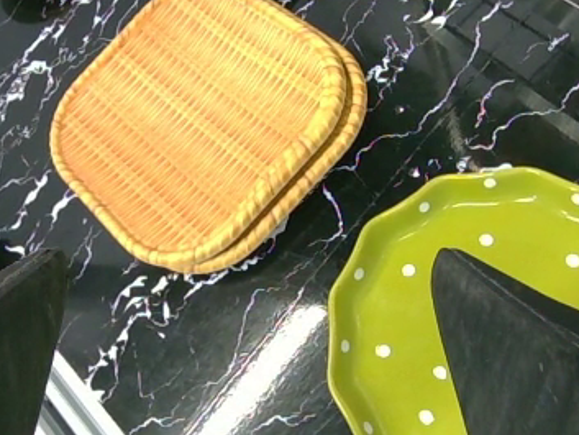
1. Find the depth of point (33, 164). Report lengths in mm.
approximately 543 millimetres
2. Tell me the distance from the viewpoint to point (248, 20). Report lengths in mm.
approximately 472 millimetres
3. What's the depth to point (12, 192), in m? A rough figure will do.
approximately 0.54 metres
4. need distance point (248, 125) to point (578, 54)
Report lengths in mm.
approximately 222 millimetres
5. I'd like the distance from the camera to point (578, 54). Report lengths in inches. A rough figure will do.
approximately 16 inches
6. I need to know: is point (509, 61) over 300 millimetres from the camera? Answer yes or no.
yes
